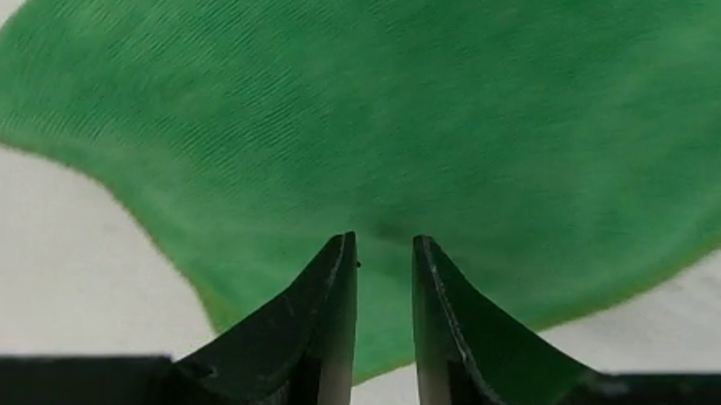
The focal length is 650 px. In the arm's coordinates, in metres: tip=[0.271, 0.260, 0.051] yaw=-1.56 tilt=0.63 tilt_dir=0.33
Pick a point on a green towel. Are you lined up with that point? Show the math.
Green towel: at (561, 20)
Spot straight below the gripper: (411, 202)
Error right in the image ~ 0.037 m
Error up in the image ~ 0.051 m
Image right, in the arm's axes = (cos(yaw), sin(yaw)) = (cos(-1.56), sin(-1.56)) = (0.011, -1.000)
Image up, in the arm's axes = (-sin(yaw), cos(yaw)) = (1.000, 0.011)
Move = error right * image right + error up * image up = 0.037 * (0.011, -1.000) + 0.051 * (1.000, 0.011) = (0.051, -0.036) m
Target = tip + move = (0.271, 0.260) + (0.051, -0.036) = (0.322, 0.224) m
Distance to move = sqrt(0.051**2 + (-0.036)**2) = 0.062 m
Lined up (within 0.02 m)? 0.062 >= 0.02, so no
